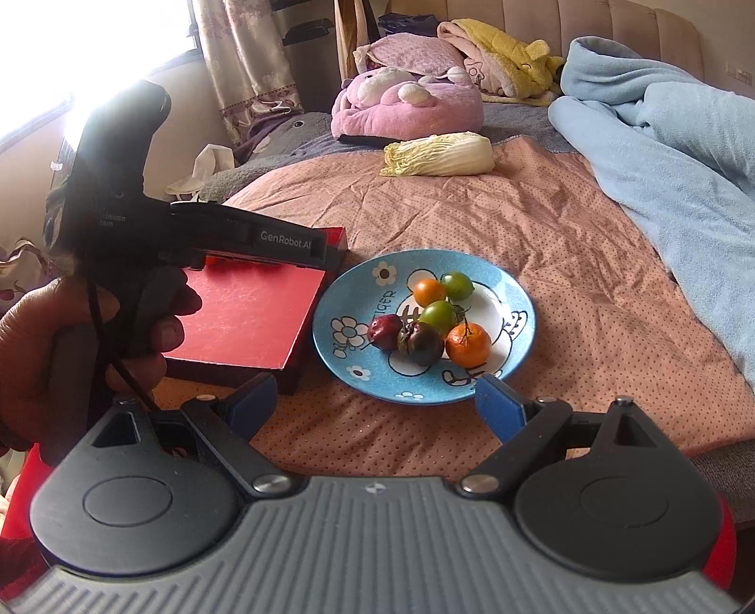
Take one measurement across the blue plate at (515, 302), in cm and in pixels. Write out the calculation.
Actual size ≈ 19.9 cm
Opposite edges: (312, 334), (536, 320)
Apparent size = √((536 - 312)² + (334 - 320)²) = 224 px
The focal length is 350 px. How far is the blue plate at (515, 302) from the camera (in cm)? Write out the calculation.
Depth = focal length × actual size / apparent size = 350 × 19.9 / 224 = 31.1 cm
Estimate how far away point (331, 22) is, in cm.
145.4
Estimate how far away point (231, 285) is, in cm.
43.0
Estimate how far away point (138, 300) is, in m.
0.15
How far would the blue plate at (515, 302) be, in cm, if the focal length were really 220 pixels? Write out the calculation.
Depth = focal length × actual size / apparent size = 220 × 19.9 / 224 = 19.5 cm
